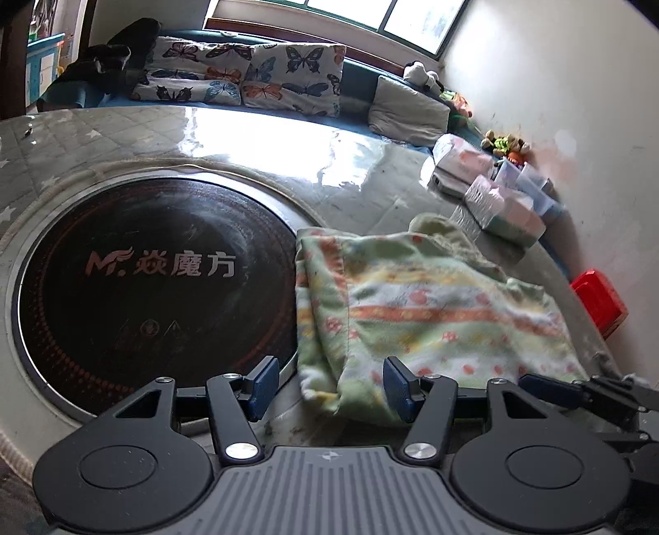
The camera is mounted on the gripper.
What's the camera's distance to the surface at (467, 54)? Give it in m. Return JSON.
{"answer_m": 1.904}
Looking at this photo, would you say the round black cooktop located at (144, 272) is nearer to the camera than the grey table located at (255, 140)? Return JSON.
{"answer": true}
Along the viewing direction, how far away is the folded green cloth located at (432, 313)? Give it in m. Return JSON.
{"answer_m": 0.215}
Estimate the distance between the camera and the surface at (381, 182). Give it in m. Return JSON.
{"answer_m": 0.389}
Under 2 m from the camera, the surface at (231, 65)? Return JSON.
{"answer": true}
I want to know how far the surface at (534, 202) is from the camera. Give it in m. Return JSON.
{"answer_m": 1.370}
